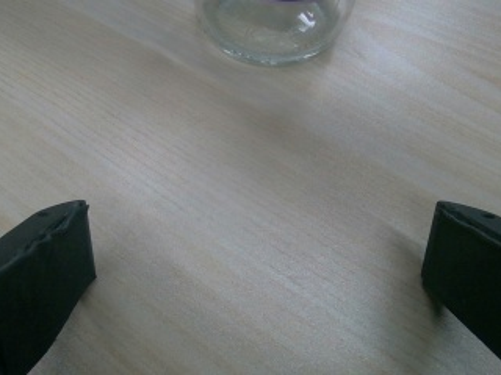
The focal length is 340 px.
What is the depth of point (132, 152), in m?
0.12
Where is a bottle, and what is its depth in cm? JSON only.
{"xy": [268, 32], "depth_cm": 14.2}
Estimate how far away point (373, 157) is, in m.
0.12
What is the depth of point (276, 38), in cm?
14.0
